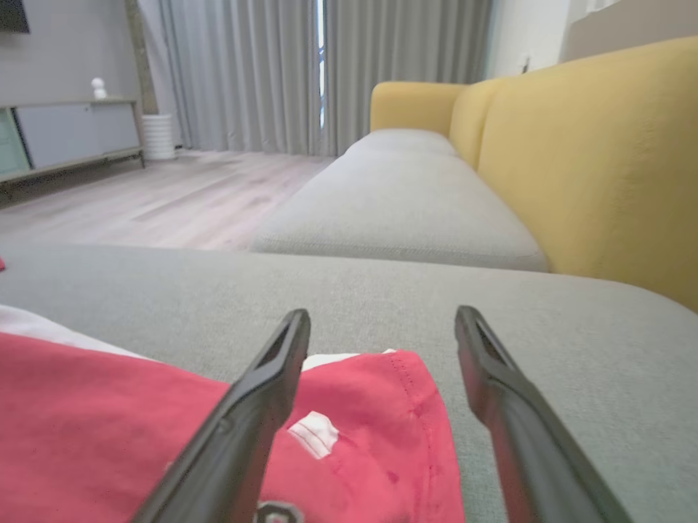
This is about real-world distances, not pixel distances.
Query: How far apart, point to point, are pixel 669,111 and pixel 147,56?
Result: about 3.8 m
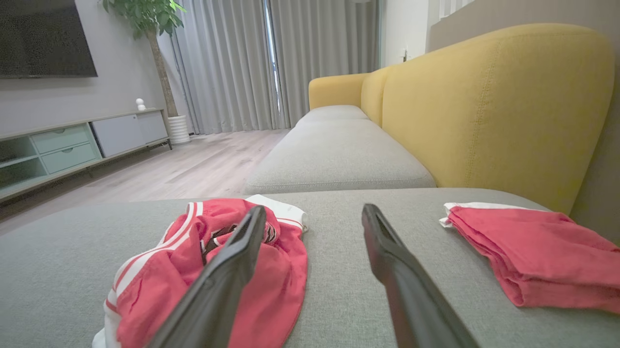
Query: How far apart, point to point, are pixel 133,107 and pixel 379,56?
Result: about 3.2 m
